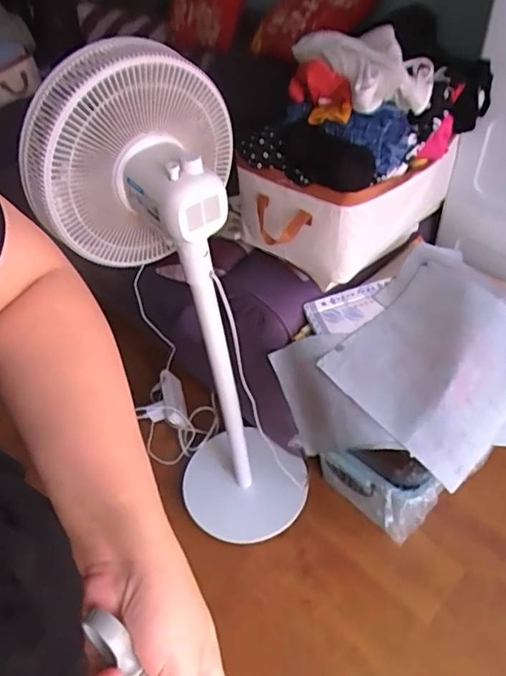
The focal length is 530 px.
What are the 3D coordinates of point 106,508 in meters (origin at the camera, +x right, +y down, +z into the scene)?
(-0.090, 0.105, 0.329)

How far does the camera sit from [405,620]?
1.242 meters

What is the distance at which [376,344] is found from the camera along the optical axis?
1029 mm

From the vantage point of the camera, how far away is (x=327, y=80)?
0.869m

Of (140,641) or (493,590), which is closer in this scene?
(140,641)

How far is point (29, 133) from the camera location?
0.726 metres

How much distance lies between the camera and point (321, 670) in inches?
46.01

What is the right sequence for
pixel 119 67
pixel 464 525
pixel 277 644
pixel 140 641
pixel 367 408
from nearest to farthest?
1. pixel 140 641
2. pixel 119 67
3. pixel 367 408
4. pixel 277 644
5. pixel 464 525

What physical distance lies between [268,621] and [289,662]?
0.097 meters

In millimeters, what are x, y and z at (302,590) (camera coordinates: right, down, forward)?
(121, 612, 1295)

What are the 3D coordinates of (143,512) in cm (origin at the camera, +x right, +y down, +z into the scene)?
(-6.8, 10.8, 33.2)

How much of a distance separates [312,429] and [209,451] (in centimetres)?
54.5

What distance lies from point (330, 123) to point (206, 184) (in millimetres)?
298

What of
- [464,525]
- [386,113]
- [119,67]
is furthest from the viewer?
[464,525]

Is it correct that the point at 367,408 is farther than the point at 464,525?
No

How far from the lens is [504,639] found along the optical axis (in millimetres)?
1187

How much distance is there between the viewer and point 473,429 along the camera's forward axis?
0.934 m

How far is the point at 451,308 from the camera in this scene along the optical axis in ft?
3.393

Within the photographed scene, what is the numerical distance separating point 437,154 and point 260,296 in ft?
1.437

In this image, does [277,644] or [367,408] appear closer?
[367,408]

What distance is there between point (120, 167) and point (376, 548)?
1098mm

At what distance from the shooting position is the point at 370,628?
4.050ft

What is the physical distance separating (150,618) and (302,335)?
2.753 ft
